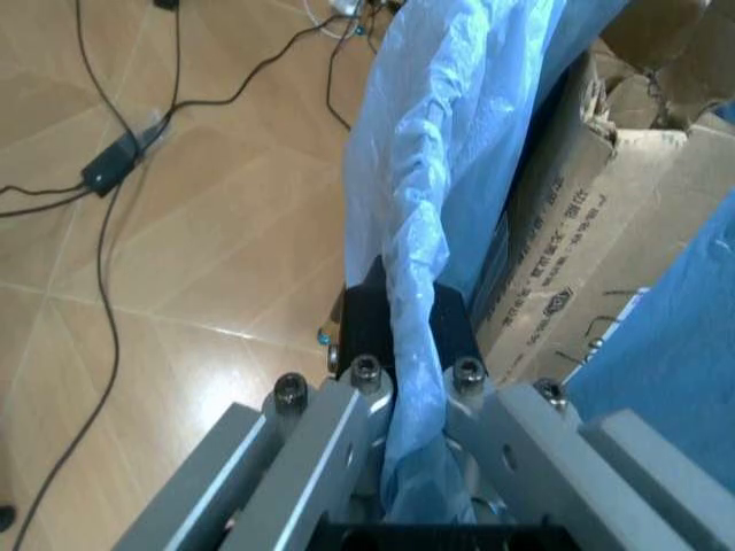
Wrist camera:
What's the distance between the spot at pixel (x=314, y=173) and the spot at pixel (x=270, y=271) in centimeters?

Around 24.0 cm

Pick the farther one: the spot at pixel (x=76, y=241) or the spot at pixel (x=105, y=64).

The spot at pixel (x=105, y=64)

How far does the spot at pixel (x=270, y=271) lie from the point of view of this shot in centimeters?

Around 88.9 cm

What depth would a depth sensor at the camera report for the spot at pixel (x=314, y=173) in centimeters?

Around 99.3 cm

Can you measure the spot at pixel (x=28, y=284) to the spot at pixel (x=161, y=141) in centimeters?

Around 35.7 cm

